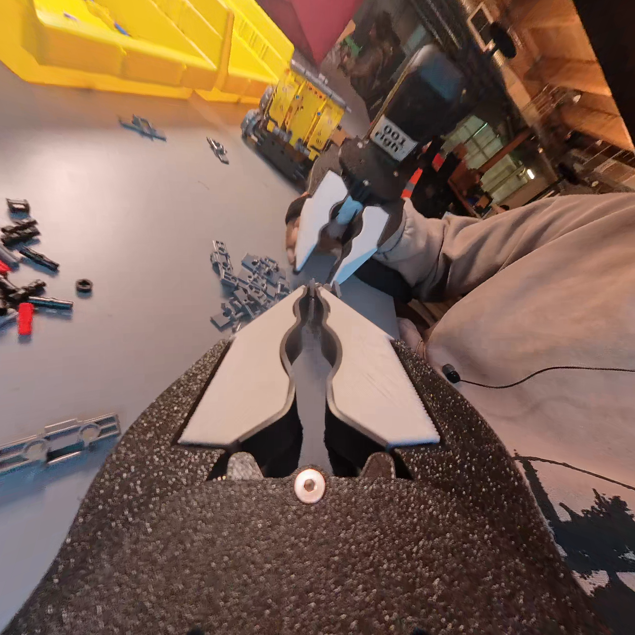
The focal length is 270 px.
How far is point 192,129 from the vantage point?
12.39 inches

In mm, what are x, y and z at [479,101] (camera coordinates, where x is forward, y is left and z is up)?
(4904, -2974, 3972)

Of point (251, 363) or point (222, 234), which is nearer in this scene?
point (251, 363)

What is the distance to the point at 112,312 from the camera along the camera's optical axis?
0.156 metres

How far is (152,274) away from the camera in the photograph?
185 mm

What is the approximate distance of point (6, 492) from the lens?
0.327 ft

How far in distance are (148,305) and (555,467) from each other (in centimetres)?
31.0

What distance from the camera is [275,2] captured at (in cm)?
71.5

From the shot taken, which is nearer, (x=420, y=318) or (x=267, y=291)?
(x=267, y=291)

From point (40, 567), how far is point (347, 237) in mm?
290

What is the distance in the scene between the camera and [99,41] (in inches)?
7.85

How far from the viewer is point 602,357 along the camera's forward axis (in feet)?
0.703

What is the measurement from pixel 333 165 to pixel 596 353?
27.2cm

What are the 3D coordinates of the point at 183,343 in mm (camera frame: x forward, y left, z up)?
(174, 87, -17)

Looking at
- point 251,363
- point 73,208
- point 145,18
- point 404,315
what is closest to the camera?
point 251,363

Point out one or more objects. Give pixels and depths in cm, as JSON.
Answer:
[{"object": "grey table", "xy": [137, 213], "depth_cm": 20.4}]

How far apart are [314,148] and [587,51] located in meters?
6.222

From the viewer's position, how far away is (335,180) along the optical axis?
23.5 cm
